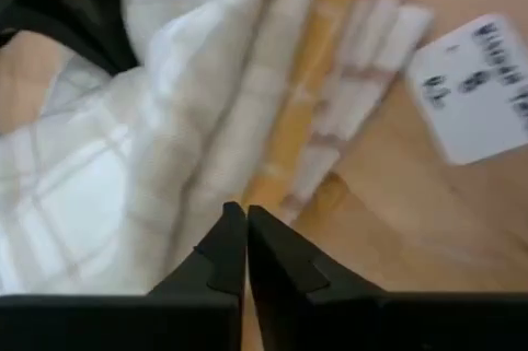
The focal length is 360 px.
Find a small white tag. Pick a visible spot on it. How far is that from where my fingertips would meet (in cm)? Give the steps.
Where the fingertips would meet: at (256, 224), depth ≈ 10.9 cm
Small white tag: at (484, 97), depth ≈ 12.9 cm
Forward = object depth - fingertip depth = 12.9 - 10.9 = 2.0 cm
Right of the fingertips ≈ 8.6 cm
Down from the fingertips ≈ -4.3 cm
Total distance = √(forward² + right² + down²) = √(2.0² + 8.6² + (-4.3)²) = 9.8 cm
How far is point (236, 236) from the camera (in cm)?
8.2
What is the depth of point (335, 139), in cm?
15.8
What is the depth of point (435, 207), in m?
0.13
